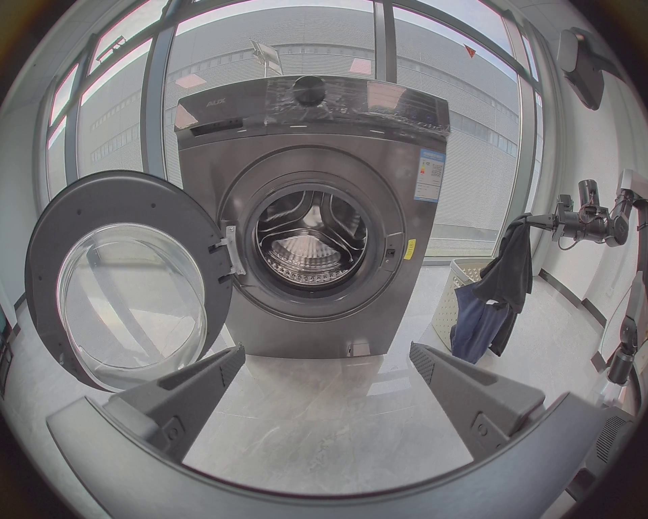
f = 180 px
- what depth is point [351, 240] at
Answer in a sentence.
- From the viewpoint of this photo, point [351, 240] is 72.8cm away.
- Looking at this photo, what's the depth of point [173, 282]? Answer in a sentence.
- Along the camera's viewing axis, point [173, 282] is 23.9cm out.
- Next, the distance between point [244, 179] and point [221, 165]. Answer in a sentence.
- The actual distance between point [244, 179] and point [221, 165] is close to 5.8cm.
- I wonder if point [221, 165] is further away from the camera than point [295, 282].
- no
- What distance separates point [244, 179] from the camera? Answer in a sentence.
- From where the picture was taken, point [244, 179] is about 32.9cm away.
